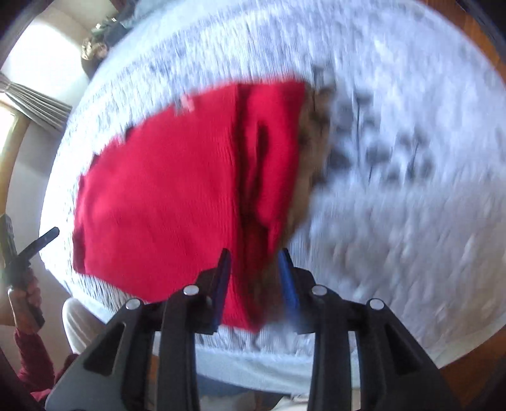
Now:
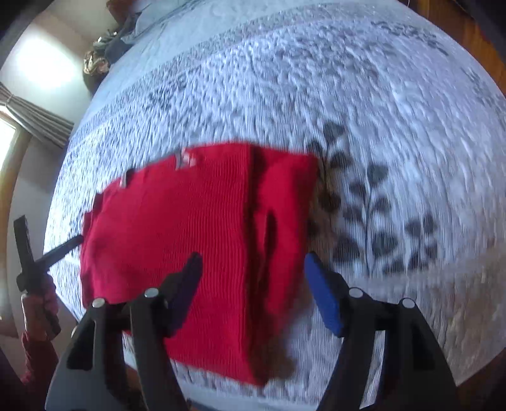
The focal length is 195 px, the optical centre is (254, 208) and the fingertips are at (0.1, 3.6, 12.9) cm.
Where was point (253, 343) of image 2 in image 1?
[245, 277]
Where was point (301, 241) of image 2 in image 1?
[292, 155]
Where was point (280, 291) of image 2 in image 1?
[274, 197]
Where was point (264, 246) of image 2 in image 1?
[256, 159]
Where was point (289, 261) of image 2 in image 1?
[282, 172]
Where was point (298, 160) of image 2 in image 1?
[288, 92]
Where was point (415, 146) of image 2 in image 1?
[398, 78]
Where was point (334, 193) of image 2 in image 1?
[323, 118]
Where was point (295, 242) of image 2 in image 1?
[286, 157]
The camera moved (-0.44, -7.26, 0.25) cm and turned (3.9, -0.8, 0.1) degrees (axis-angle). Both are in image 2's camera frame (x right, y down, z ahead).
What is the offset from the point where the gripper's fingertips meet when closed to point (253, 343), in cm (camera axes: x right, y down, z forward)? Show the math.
Match in image 1: (245, 277)
Lens distortion: too large to triangulate
Estimated depth: about 16.4 cm
Right of the camera: about -0.1 cm
Down from the camera: about 13.8 cm
Offset = (right, down, depth) - fingertips = (-0.1, 13.8, 16.4) - (0.1, 3.6, 12.9) = (-0.2, 10.2, 3.5) cm
Is that point where the fingertips would close? no
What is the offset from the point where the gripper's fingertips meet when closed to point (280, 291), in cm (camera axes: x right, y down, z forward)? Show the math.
Match in image 1: (274, 197)
Lens distortion: small
Corrected for the turn = (274, 197) rotated by (-3.9, 0.8, -0.1) degrees = (277, 210)
Parallax in y = 210 - 291 = -81 px
Pixels from centre = 210 - 208 = 2 px
Depth = (focal length * move down - pixels from centre * move ahead) / parallax = (195 * (-7.26) - 2 * 0.25) / (-81) = (-1415.7 - 0.5) / (-81) = -1416.2 / (-81) = 17.5 cm
Right of the camera: about 2.6 cm
Down from the camera: about 8.0 cm
Offset = (right, down, depth) - fingertips = (2.6, 8.0, 17.5) - (0.1, 3.6, 12.9) = (2.5, 4.4, 4.6) cm
Is that point where the fingertips would close? no
